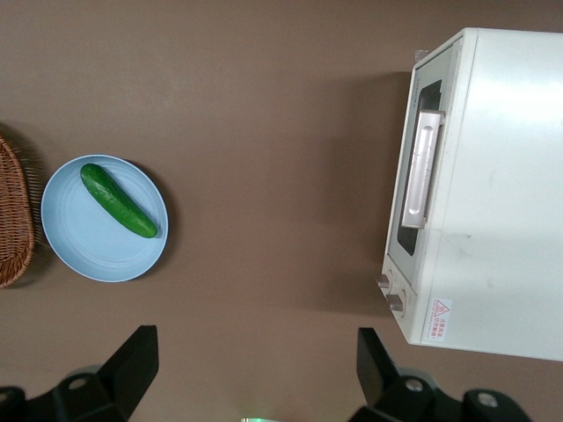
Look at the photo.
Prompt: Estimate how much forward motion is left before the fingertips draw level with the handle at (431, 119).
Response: 9.2 inches.

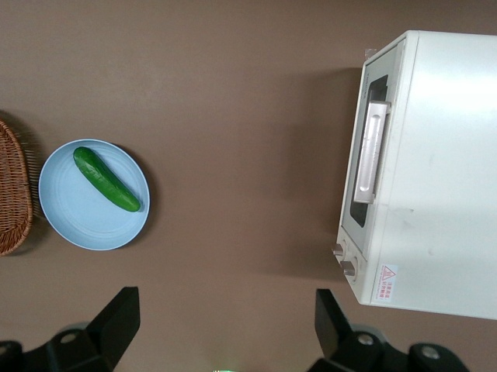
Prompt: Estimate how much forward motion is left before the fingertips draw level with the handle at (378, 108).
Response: 9.5 inches.

